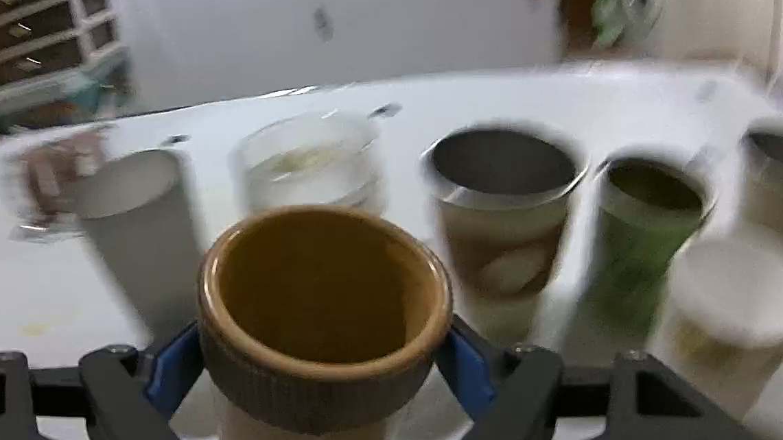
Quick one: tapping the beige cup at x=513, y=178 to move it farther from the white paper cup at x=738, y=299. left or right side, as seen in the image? right
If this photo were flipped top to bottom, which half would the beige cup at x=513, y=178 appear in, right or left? right
